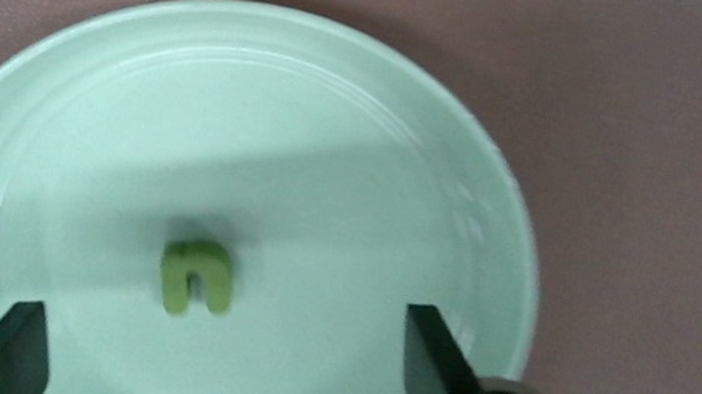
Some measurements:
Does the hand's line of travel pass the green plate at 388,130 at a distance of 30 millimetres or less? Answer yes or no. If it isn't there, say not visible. no
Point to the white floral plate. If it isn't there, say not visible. not visible
